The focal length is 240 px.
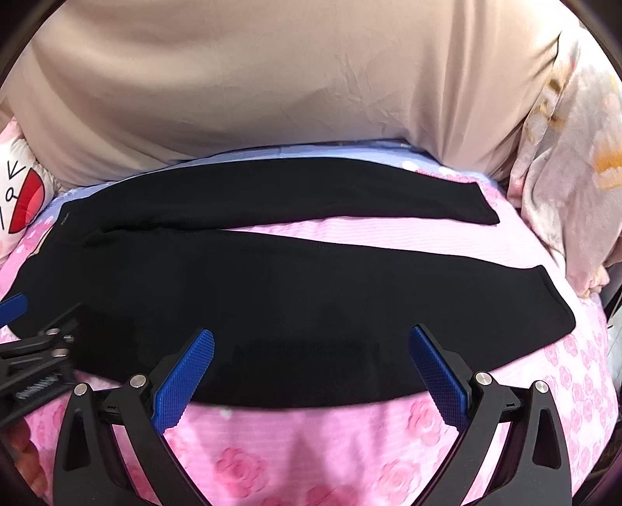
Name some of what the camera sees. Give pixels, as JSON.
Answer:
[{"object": "floral quilt", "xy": [564, 175]}]

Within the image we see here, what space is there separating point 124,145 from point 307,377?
52.5cm

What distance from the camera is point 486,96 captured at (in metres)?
0.286

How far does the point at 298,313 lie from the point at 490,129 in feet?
1.672

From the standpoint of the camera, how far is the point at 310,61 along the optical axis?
0.270m

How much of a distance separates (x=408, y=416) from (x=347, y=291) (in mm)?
126

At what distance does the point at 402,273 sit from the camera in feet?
0.813

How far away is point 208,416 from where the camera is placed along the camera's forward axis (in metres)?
0.140

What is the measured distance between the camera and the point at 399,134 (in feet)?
1.383

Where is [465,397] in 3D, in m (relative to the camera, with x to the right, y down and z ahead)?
(0.051, 0.045, 0.058)

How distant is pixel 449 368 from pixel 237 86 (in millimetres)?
410

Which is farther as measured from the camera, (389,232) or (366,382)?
(389,232)

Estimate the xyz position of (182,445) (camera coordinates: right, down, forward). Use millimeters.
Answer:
(-96, 138, 120)

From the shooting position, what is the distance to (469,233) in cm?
32.2

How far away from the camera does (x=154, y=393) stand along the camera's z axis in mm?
59

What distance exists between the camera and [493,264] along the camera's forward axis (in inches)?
10.62

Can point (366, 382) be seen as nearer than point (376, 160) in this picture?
Yes

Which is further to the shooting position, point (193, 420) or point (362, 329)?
point (362, 329)
